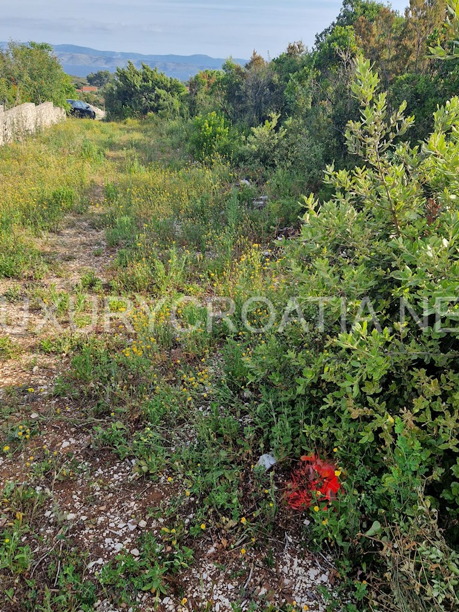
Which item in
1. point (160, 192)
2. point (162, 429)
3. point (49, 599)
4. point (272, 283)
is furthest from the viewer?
point (160, 192)

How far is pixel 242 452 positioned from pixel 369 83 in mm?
2356

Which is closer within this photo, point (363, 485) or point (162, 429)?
point (363, 485)

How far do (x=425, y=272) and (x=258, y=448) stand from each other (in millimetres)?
1629

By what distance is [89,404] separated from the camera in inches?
137

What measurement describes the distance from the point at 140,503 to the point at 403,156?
9.12 feet

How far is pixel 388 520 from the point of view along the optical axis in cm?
217

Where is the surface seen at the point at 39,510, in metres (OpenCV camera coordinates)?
(-1.20, 1.30, 2.61)

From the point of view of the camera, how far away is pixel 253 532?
2363mm

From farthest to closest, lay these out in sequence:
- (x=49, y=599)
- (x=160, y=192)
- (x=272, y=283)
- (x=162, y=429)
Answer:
(x=160, y=192)
(x=272, y=283)
(x=162, y=429)
(x=49, y=599)

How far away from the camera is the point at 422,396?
2.06m

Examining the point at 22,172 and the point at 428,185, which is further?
the point at 22,172

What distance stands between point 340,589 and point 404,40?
1074 cm

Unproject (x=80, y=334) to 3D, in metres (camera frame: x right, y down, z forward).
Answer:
(-1.55, 0.30, 4.32)

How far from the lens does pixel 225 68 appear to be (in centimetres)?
1914

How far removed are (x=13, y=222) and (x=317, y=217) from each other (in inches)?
214

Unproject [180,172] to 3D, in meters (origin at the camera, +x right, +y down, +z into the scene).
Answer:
(-1.12, -3.01, 9.49)

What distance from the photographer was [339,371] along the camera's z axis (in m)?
2.38

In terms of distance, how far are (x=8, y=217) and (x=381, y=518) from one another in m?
6.29

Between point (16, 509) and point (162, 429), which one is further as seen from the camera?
point (162, 429)

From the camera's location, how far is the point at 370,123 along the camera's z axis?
2.33 metres

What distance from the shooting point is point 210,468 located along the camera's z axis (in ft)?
8.89

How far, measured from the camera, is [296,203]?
22.2 ft
